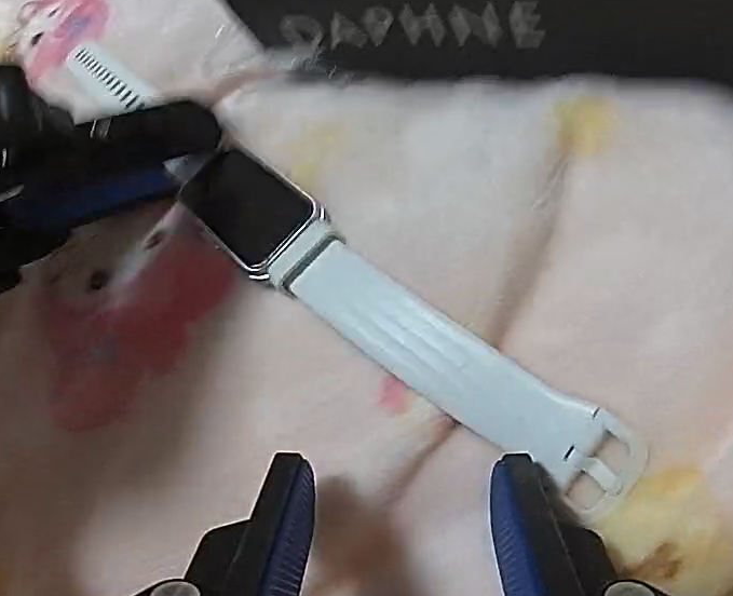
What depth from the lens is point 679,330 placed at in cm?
11.0

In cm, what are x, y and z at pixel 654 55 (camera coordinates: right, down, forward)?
(6.5, -5.5, 13.5)

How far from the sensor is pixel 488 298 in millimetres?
128

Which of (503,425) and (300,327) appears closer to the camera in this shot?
(503,425)

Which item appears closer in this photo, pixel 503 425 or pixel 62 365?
pixel 503 425

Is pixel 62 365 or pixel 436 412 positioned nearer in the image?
pixel 436 412

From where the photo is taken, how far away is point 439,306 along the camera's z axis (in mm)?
131

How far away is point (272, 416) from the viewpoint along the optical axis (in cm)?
13.9

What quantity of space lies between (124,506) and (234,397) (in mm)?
42

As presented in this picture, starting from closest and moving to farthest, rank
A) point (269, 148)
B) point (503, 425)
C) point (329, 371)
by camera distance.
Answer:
point (503, 425), point (329, 371), point (269, 148)

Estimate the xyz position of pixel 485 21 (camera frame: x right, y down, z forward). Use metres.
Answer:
(0.027, -0.065, 0.145)

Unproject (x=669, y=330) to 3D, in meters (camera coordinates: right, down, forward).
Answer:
(0.054, 0.006, 0.110)

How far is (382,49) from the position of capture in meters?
0.167

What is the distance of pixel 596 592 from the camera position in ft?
0.257

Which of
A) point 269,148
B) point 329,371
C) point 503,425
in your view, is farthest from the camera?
point 269,148

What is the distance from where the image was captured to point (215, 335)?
0.510ft

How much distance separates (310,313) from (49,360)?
8.9 cm

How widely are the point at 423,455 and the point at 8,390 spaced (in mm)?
137

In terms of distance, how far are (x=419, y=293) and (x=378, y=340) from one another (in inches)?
0.50

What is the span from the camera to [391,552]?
0.116 m

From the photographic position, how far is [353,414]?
0.428 feet

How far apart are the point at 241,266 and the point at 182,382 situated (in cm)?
3.1

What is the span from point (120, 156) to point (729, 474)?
0.135 m
